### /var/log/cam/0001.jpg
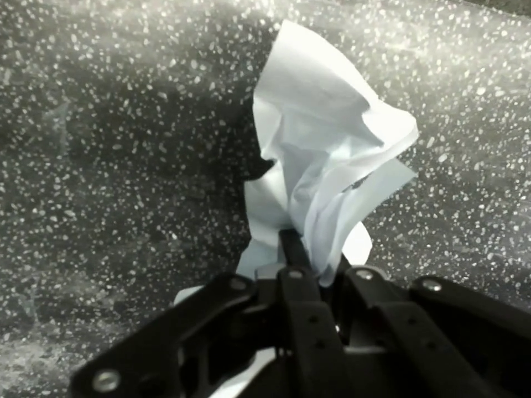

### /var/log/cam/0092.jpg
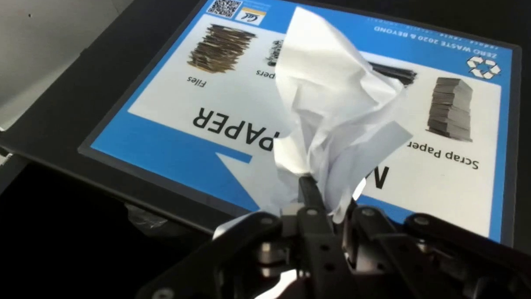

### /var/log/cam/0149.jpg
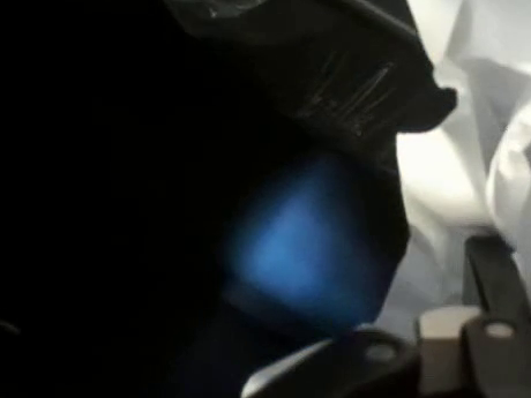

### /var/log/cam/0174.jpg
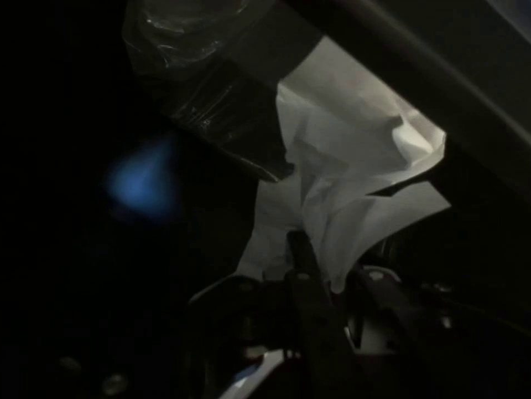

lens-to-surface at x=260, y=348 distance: 5 inches
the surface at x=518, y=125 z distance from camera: 4 inches
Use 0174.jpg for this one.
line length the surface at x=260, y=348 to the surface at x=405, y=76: 3 inches
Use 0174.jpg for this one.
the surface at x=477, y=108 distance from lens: 4 inches
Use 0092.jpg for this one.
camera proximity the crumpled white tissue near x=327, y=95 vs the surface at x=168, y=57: the crumpled white tissue near x=327, y=95
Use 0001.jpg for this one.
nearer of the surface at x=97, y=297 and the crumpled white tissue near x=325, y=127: the crumpled white tissue near x=325, y=127
